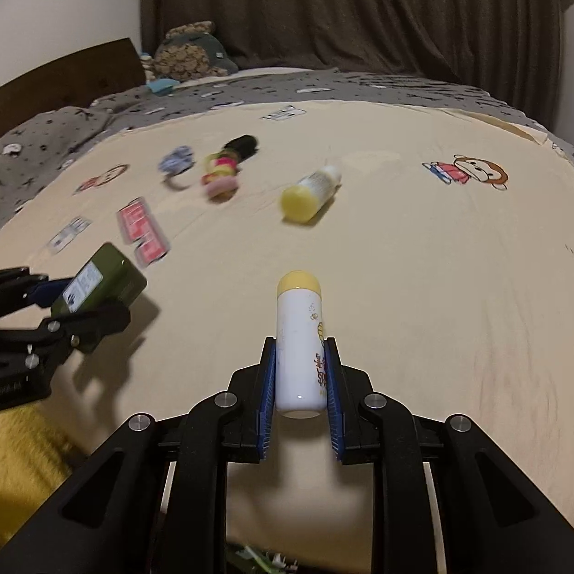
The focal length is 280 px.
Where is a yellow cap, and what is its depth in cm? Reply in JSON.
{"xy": [299, 284], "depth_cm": 12.7}
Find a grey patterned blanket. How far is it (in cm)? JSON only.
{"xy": [343, 90], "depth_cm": 59.6}
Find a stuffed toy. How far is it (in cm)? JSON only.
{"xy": [188, 53], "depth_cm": 117.2}
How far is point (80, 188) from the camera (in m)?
0.397
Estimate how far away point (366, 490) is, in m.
0.097
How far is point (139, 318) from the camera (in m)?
0.174
